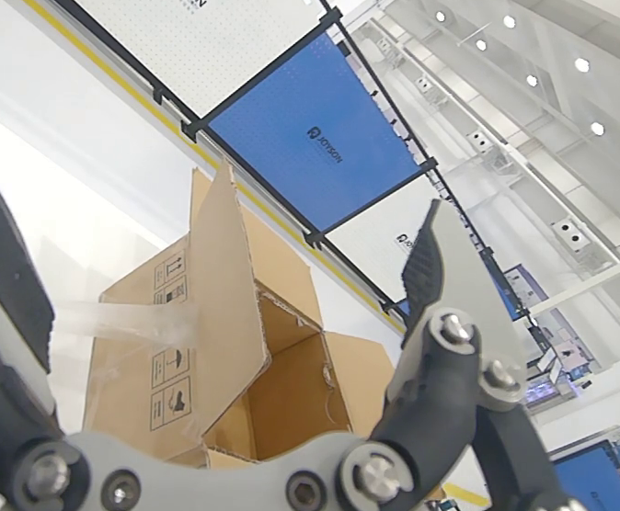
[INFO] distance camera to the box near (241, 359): 1.0 feet
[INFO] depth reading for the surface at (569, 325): 21.1 feet
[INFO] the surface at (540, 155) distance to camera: 24.0 feet
